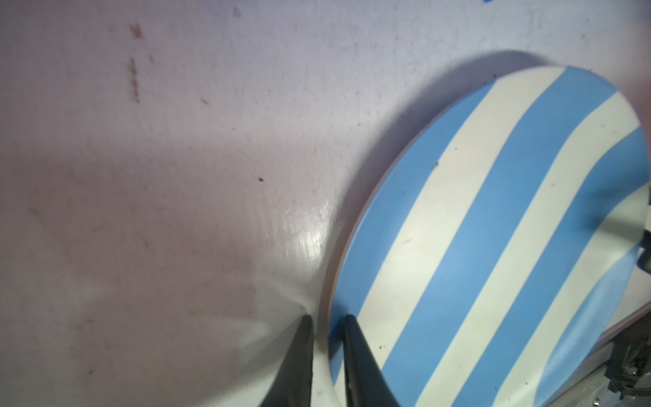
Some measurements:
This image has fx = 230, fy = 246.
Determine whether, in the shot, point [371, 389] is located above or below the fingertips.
In the shot, point [371, 389] is below the fingertips.

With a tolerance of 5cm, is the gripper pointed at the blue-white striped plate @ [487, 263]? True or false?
False.

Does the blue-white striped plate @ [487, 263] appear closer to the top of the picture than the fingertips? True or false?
True.

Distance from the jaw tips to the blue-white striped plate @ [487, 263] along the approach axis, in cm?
Around 2.9cm to go.

